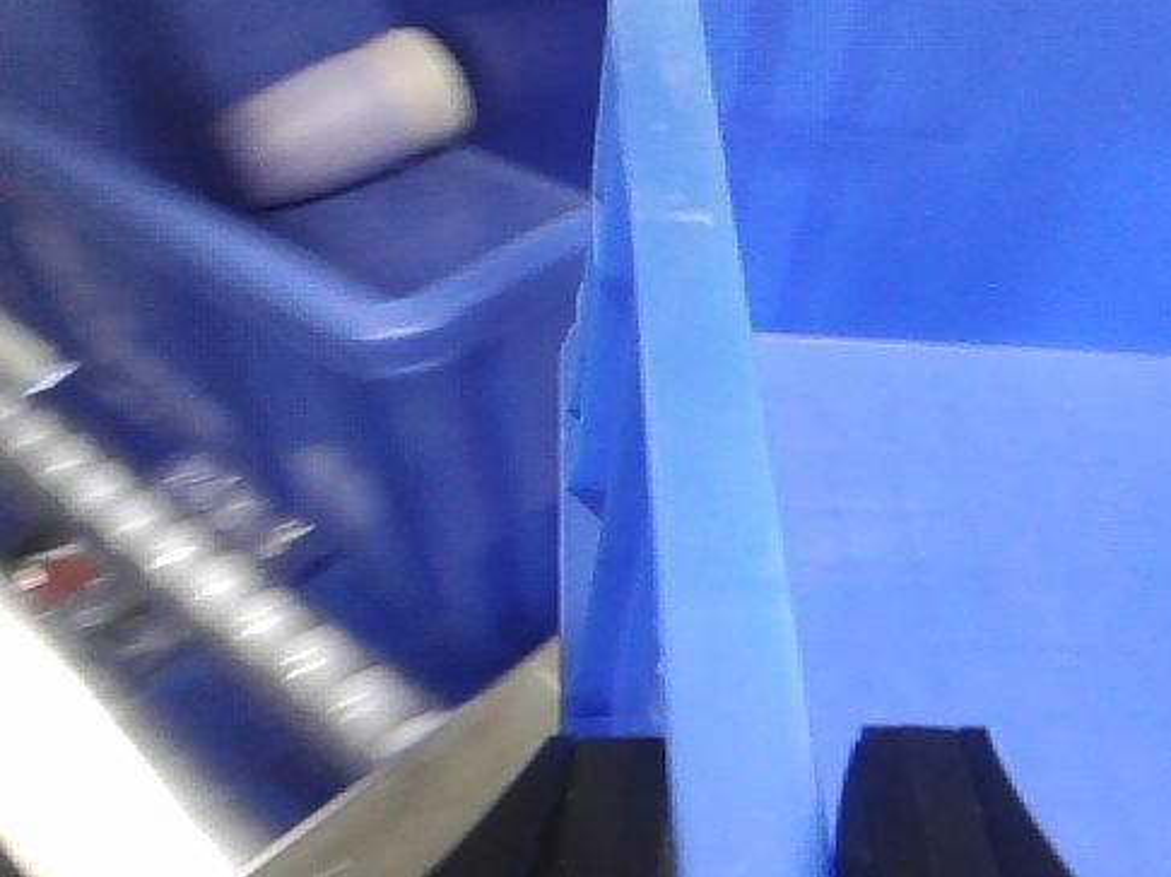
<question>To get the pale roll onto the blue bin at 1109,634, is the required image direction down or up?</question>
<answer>Down.</answer>
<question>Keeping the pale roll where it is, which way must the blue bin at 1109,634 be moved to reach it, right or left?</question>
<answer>Left.</answer>
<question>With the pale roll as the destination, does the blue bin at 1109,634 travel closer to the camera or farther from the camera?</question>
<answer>Farther.</answer>
